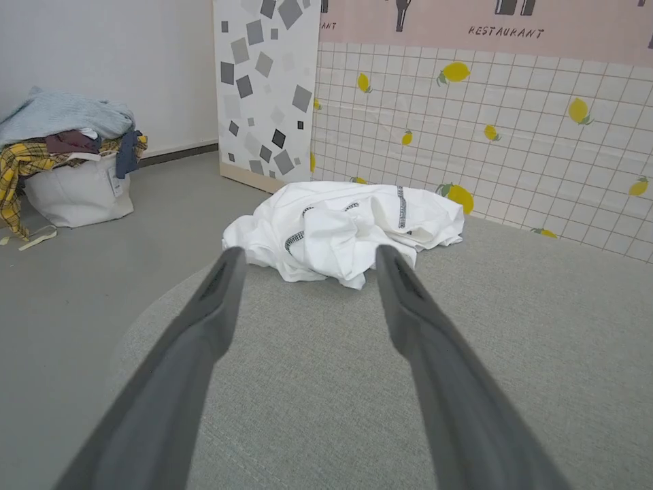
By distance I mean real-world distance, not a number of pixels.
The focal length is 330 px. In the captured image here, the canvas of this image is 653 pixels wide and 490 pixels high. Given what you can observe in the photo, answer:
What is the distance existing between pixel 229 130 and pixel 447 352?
1.582 metres

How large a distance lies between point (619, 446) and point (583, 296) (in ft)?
0.604

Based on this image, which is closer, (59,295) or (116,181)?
(59,295)

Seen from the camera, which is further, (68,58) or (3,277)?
(68,58)

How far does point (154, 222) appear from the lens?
122.3 cm

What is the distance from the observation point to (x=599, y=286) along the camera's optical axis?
0.405 m

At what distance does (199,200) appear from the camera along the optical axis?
1.411m

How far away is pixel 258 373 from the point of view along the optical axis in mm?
281

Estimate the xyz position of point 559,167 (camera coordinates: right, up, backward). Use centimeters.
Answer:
(60.8, 20.5, -90.2)

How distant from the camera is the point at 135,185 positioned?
4.932 feet

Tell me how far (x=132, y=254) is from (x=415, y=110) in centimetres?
101.2

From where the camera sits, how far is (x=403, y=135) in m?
1.085

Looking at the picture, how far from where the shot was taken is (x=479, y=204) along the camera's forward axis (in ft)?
3.438

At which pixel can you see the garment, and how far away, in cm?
(340,224), 35.3 cm

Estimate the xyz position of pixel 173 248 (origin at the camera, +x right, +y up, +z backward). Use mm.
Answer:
(-517, -12, -1079)

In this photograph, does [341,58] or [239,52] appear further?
[239,52]

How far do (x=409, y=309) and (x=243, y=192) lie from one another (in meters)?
1.512

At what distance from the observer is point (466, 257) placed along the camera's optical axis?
17.31 inches
